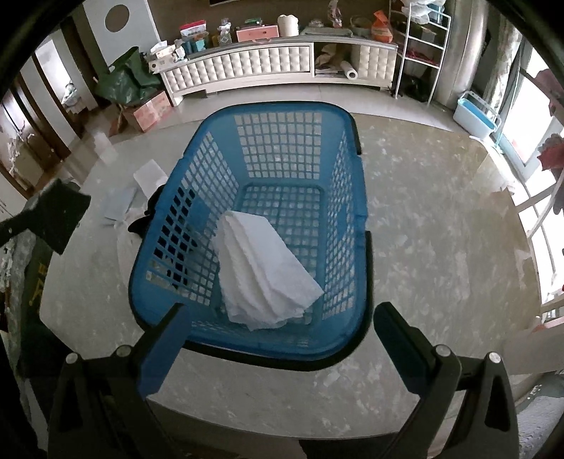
At what distance from the camera does point (343, 176) appear, in meters?
0.210m
At what distance from the camera does point (284, 290) appear, in meters?
0.211m
At what distance from the camera does point (391, 187) appear, in meters?
0.328m
